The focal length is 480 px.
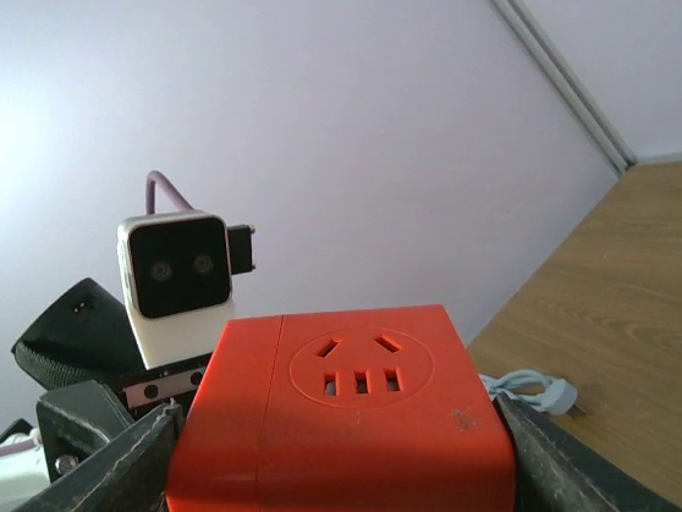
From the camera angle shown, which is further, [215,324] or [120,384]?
[215,324]

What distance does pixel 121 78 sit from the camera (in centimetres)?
64.1

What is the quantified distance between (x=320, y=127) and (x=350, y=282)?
23.7 cm

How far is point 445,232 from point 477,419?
2.320ft

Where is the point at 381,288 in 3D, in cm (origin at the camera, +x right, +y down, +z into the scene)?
(6.4, 5.2, 75.4)

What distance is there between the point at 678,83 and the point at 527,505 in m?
0.75

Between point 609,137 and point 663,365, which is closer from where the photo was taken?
point 663,365

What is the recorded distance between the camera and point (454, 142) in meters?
0.76

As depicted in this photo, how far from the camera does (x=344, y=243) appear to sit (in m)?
0.73

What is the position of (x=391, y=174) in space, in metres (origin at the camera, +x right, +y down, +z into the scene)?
(0.078, -0.126, 0.739)

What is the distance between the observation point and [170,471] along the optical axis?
0.07 meters

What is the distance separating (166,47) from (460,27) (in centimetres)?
43.4

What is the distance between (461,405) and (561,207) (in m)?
0.81

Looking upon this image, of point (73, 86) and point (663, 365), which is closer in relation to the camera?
point (663, 365)

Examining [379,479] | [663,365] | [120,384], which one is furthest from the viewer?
[663,365]

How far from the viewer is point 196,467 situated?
0.235ft

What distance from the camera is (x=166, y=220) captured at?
7.86 inches

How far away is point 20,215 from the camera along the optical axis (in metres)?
0.63

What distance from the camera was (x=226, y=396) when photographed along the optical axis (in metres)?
0.09

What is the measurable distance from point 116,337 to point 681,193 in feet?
2.30

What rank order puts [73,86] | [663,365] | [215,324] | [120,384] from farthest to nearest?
[73,86] > [663,365] > [215,324] > [120,384]

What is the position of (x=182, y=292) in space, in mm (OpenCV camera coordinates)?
(-69, 16, 209)

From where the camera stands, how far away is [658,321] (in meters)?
0.51
